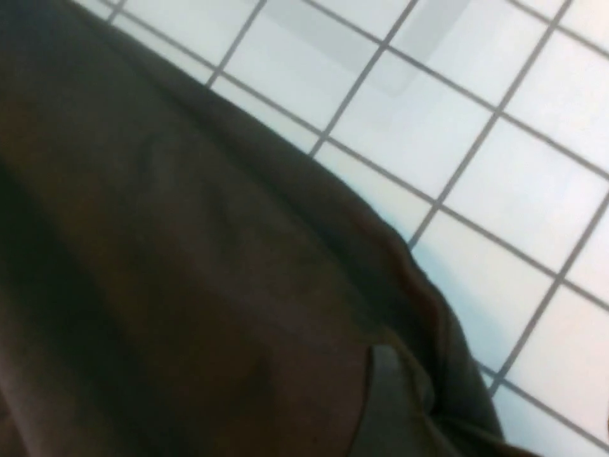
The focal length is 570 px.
- Where along the depth axis is point (80,329), counting from the camera?
- About 190 mm.
- what depth is point (339,221) at
- The camera is 192 mm from point (339,221).
- Can you tell if point (285,312) is more than 90 mm away from the camera?
- yes
- Could you tell me how far apart point (339,221) and point (379,44) really are?
- Looks like 66 mm.
- Are the camera and point (521,374) separated by more than 300 mm?
- no
